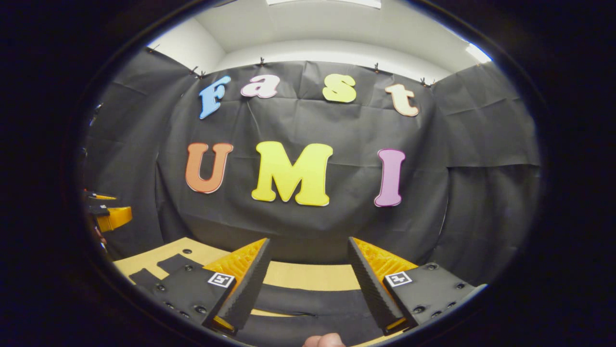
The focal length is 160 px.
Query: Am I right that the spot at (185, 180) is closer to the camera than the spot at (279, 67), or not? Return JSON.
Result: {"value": true}
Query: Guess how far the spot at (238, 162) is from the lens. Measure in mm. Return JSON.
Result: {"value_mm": 613}
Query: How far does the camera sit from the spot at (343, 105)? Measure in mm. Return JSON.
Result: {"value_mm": 656}
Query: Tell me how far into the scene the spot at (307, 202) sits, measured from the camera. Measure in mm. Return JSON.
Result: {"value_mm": 593}
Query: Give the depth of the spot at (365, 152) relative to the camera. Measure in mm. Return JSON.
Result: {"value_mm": 625}
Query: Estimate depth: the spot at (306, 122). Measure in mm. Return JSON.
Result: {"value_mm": 636}
